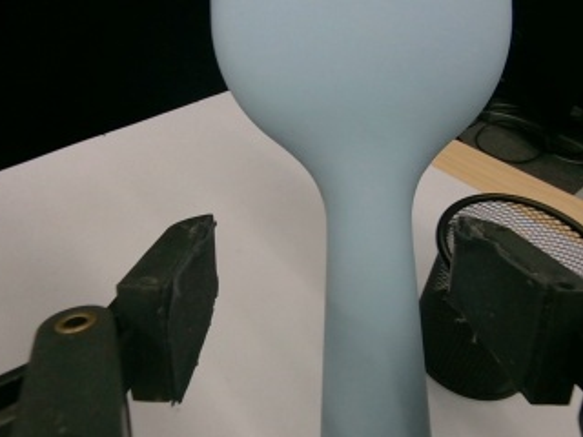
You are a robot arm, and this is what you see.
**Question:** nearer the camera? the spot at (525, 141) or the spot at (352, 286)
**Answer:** In this photo, of the spot at (525, 141) and the spot at (352, 286), the one closer to the camera is the spot at (352, 286).

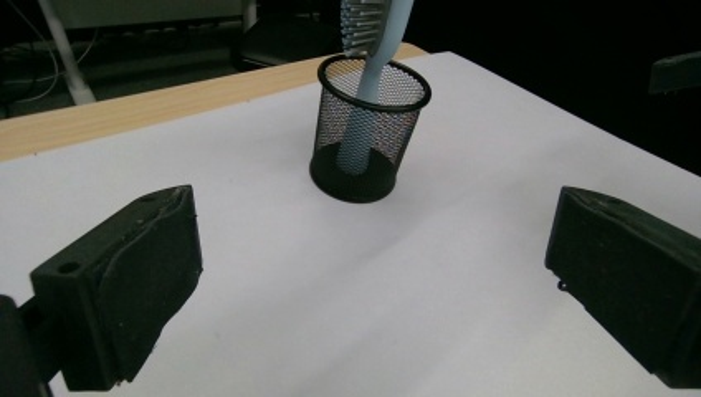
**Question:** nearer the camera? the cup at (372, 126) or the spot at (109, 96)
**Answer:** In this photo, of the cup at (372, 126) and the spot at (109, 96), the one closer to the camera is the cup at (372, 126).

